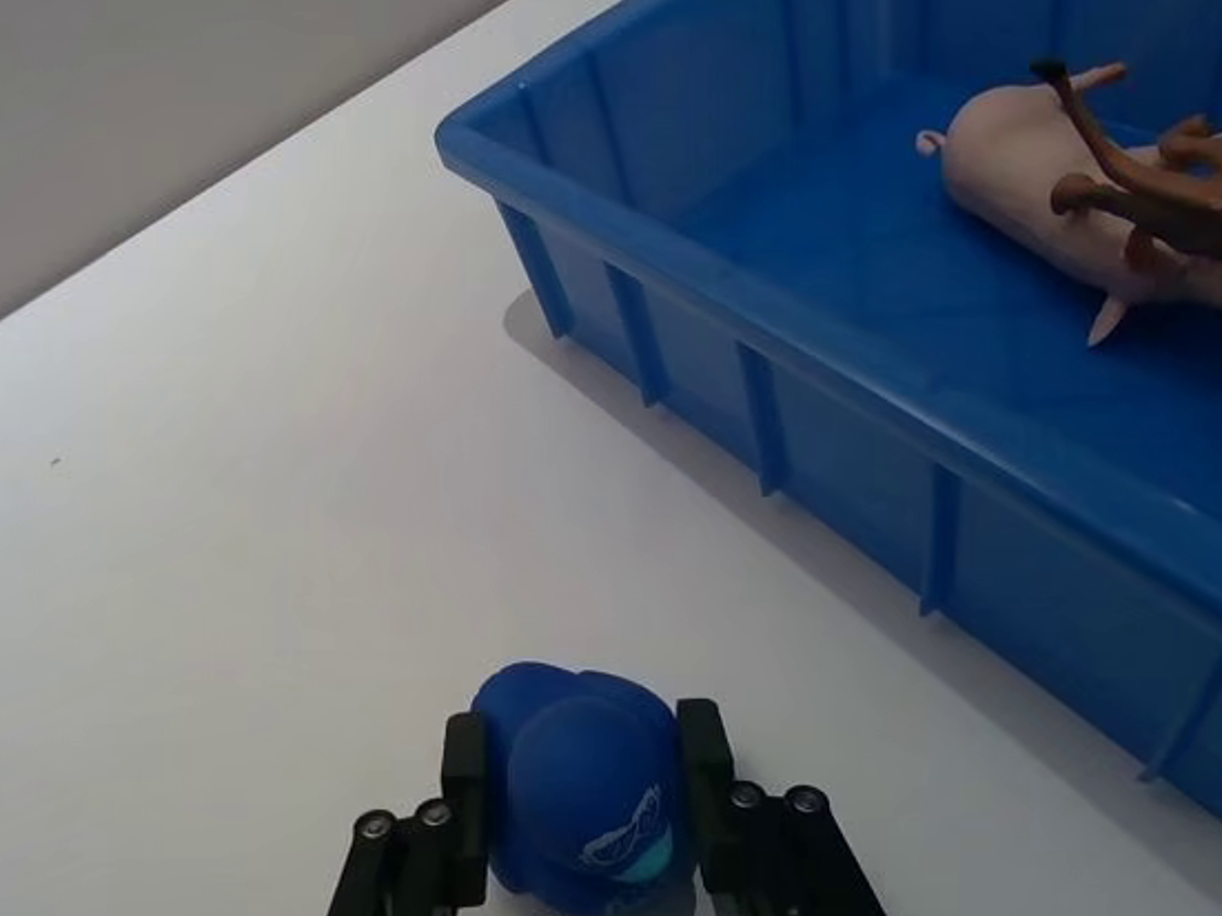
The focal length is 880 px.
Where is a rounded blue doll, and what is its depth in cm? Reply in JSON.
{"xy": [584, 799], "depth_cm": 15.0}
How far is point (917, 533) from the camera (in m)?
0.166
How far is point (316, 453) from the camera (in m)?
0.277
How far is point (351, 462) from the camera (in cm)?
26.9
